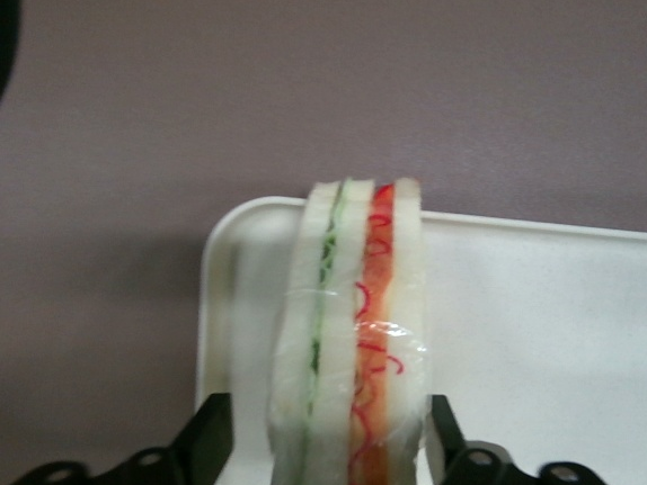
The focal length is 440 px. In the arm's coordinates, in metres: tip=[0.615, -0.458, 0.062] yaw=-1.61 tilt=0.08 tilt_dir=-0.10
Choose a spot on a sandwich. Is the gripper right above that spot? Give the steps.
Sandwich: pixel (351, 366)
Spot straight below the gripper: (331, 408)
Error right in the image ≈ 0.008 m
Error up in the image ≈ 0.023 m
Image right, in the arm's axes = (cos(yaw), sin(yaw)) = (cos(-1.61), sin(-1.61)) = (-0.039, -0.999)
Image up, in the arm's axes = (-sin(yaw), cos(yaw)) = (0.999, -0.039)
Move = error right × image right + error up × image up = 0.008 × (-0.039, -0.999) + 0.023 × (0.999, -0.039) = (0.023, -0.009) m
Target = tip + move = (0.615, -0.458) + (0.023, -0.009) = (0.638, -0.467) m
Length of the move = √(0.023² + (-0.009)²) = 0.025 m
Lined up (within 0.02 m)? 0.025 ≥ 0.02, so no
